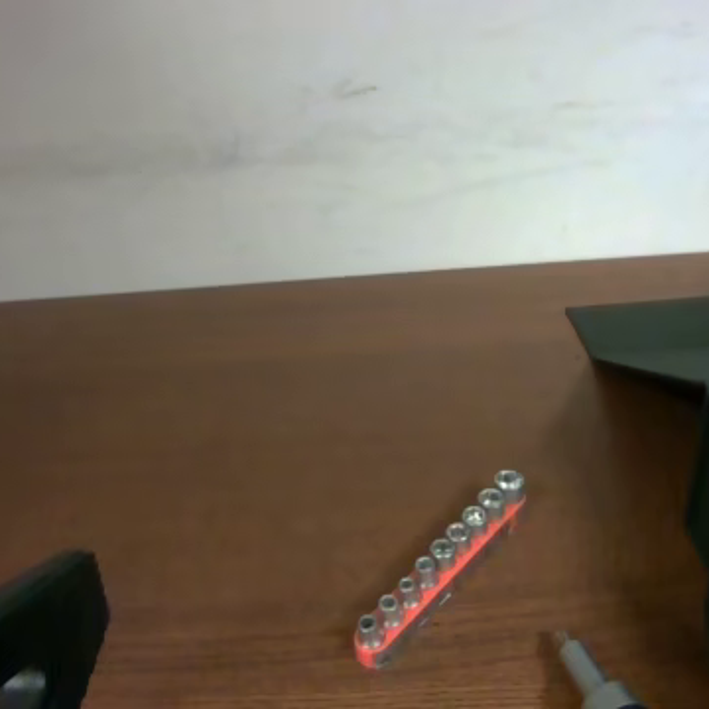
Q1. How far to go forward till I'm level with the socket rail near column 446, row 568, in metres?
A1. 0.151

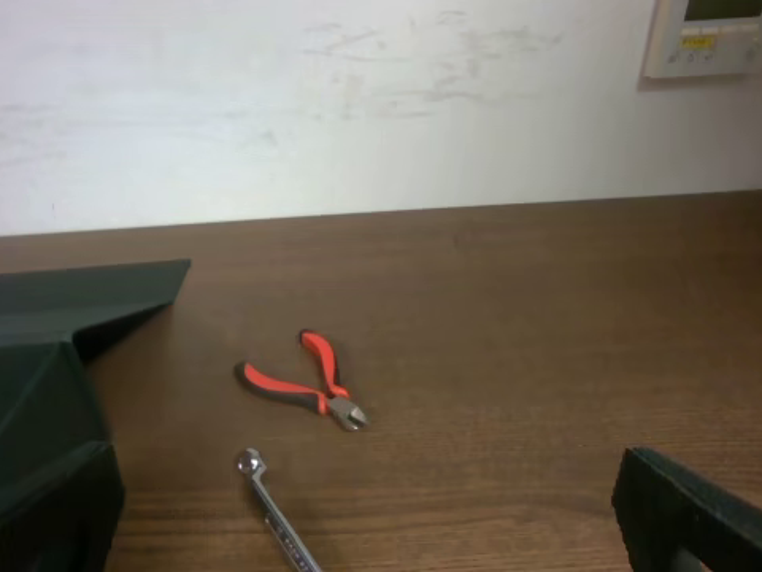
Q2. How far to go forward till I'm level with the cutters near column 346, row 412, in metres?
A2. 0.198

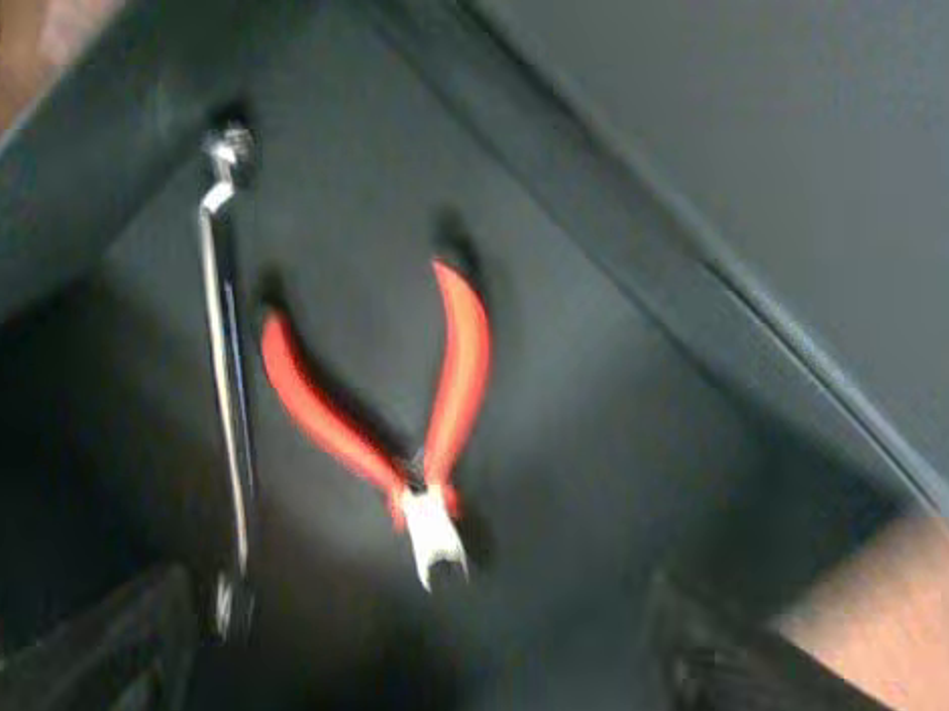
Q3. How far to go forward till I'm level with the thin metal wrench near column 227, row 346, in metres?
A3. 0.126

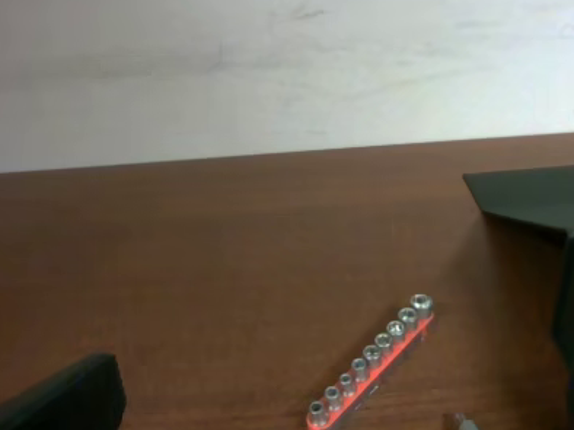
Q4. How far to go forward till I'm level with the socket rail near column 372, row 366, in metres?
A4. 0.150

